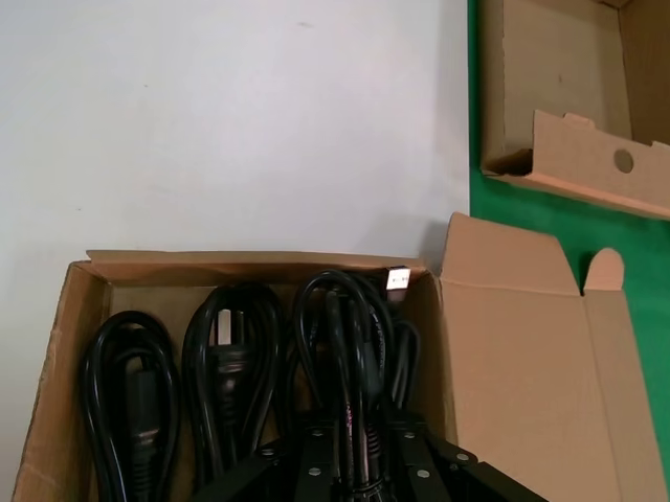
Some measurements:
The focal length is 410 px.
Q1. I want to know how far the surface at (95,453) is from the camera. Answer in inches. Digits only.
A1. 7

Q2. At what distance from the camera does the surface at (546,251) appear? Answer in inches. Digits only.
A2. 12

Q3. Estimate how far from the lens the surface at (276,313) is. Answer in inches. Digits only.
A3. 8

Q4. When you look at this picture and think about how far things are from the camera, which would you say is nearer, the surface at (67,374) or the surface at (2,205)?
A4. surface at (67,374)

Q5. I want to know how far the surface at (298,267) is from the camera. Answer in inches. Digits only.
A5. 9

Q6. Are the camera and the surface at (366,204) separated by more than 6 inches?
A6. yep

